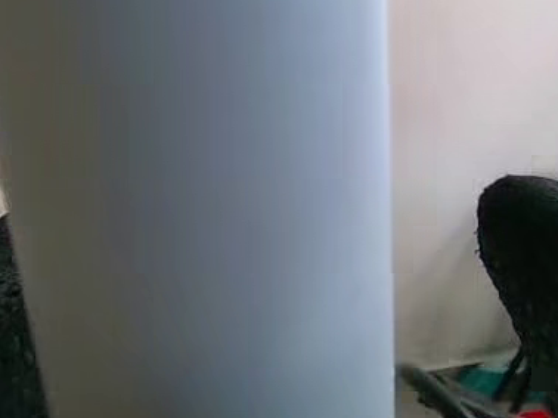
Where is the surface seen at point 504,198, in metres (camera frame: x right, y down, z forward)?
(0.035, -0.002, 0.096)

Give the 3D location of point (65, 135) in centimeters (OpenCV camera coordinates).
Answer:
(-2.0, -0.7, 5.5)

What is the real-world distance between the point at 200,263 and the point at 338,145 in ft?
0.055

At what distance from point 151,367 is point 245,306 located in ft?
0.037

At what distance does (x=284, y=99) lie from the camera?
0.053 metres

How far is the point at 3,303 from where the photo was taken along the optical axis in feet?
0.223

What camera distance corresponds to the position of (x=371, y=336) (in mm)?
65

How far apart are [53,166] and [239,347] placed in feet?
0.081

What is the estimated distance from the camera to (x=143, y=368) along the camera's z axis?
60mm

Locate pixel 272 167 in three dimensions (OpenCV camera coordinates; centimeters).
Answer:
(-0.1, -0.4, 5.5)

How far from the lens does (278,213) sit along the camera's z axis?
56mm

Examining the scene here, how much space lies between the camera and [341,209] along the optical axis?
0.058 meters

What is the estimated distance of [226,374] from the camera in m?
0.059

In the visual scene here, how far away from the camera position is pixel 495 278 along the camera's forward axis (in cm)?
9.9

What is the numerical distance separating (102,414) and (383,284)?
32 millimetres

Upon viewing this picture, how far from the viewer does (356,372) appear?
6.6 cm

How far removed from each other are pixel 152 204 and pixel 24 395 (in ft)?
0.105
